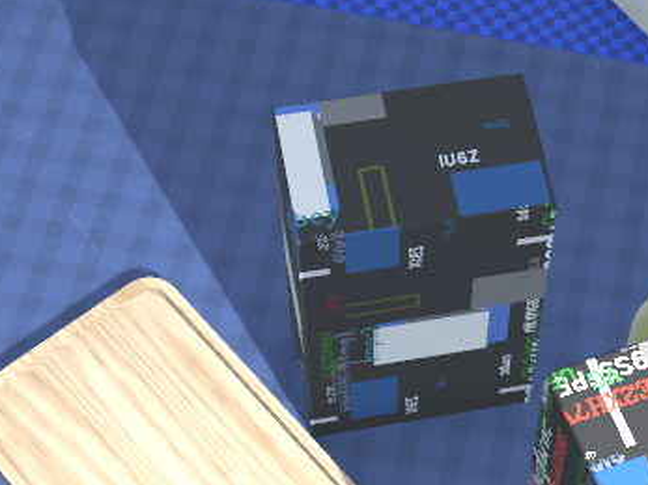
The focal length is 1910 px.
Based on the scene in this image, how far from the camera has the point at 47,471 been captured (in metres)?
0.851

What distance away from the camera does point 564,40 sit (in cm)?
181.8

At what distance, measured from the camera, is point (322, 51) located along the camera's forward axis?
97.2 cm

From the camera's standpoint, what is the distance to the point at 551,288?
0.896 meters
